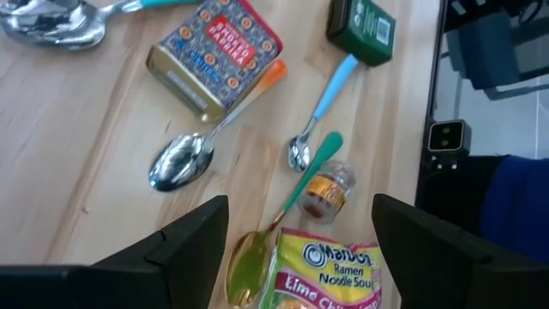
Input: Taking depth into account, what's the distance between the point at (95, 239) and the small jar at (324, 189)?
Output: roughly 0.180 m
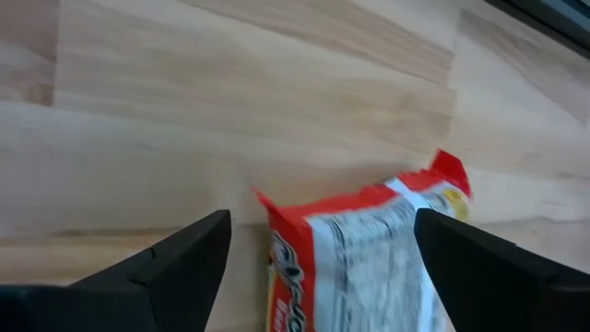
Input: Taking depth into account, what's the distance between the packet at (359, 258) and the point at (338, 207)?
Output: roughly 0.022 m
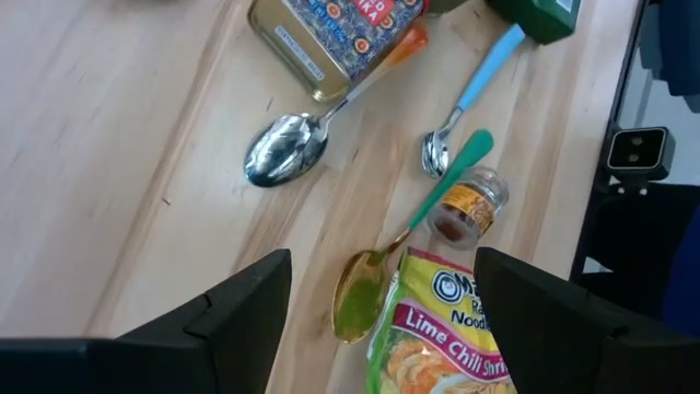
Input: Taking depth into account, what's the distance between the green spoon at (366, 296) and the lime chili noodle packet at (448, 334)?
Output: roughly 0.058 m
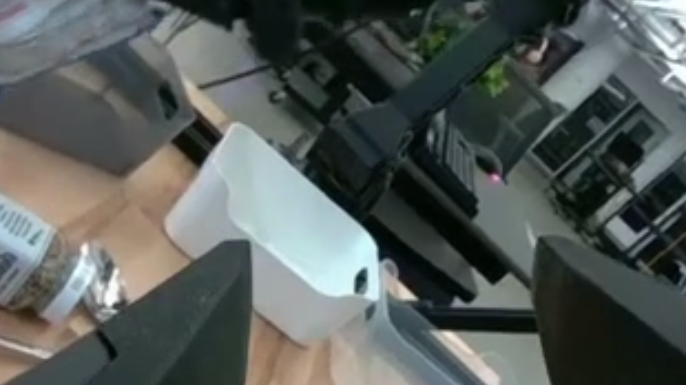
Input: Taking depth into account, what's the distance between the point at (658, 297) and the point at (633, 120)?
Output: roughly 5.091 m
